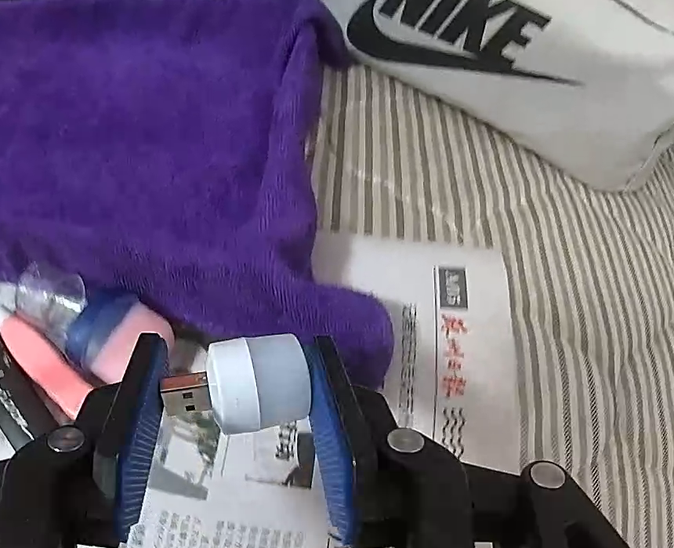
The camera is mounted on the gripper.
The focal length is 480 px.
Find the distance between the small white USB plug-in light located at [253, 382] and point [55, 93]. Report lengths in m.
0.257 meters
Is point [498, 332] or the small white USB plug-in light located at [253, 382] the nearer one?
The small white USB plug-in light located at [253, 382]
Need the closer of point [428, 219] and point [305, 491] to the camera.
Point [305, 491]
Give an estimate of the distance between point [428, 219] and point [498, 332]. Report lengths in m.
0.070 meters
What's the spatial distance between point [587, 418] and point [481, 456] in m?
0.059 meters
